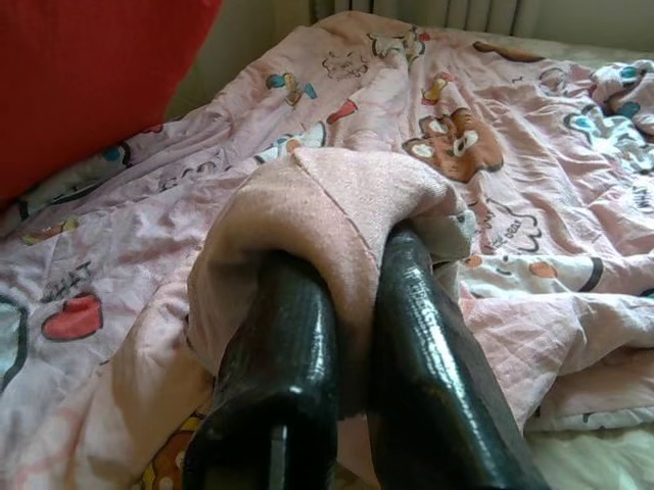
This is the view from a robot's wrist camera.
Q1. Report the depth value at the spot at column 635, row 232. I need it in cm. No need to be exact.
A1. Maybe 54 centimetres.

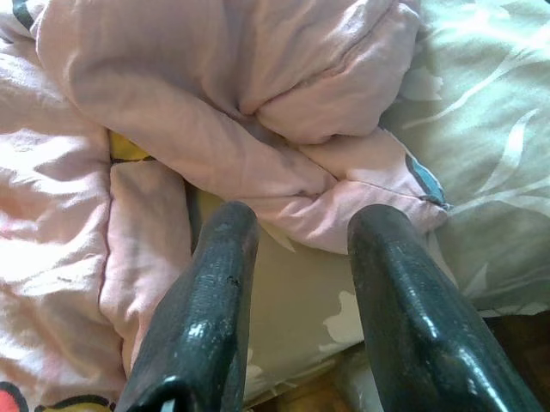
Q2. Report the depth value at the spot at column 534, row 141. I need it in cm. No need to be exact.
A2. Maybe 21 centimetres.

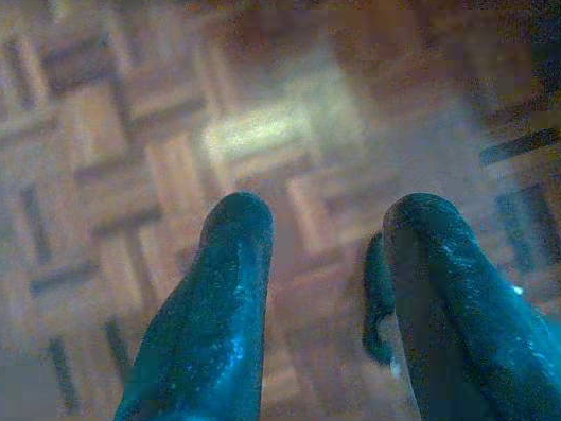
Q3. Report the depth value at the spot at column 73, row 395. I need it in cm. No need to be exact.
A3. Maybe 70 centimetres.

